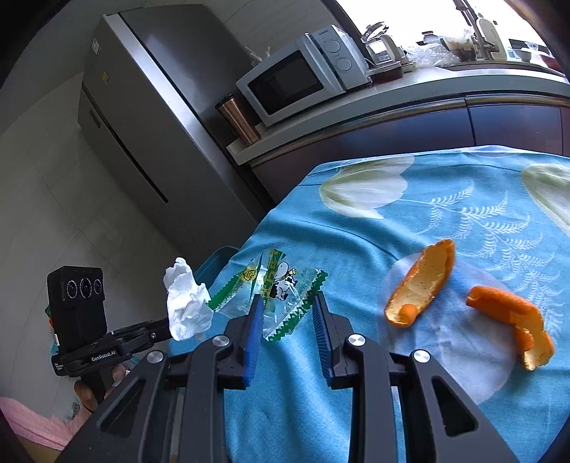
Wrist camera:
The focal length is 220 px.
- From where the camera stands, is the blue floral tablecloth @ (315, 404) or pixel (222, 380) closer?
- Pixel (222, 380)
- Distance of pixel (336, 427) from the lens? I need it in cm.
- 11 centimetres
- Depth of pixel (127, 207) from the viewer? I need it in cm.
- 118 centimetres
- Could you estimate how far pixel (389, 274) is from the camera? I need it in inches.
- 7 inches
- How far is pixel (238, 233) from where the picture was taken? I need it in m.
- 0.94 metres
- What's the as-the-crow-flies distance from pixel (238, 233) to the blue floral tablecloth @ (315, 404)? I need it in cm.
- 86 centimetres
